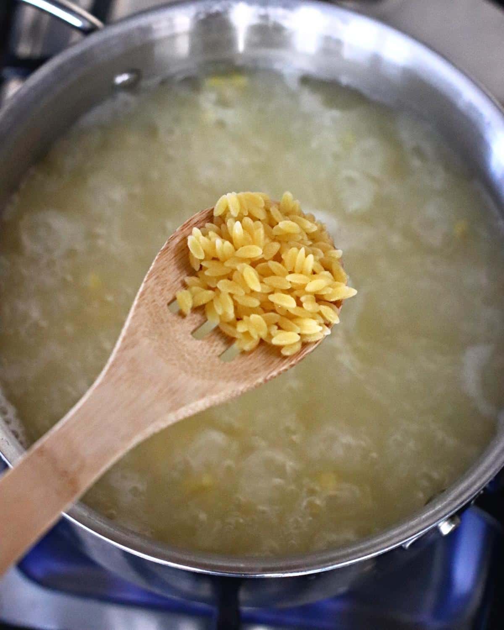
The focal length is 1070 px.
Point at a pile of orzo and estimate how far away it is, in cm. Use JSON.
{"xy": [266, 273], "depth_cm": 36.6}
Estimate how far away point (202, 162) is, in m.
0.476
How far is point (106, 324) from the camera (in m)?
0.435
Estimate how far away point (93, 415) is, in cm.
33.6
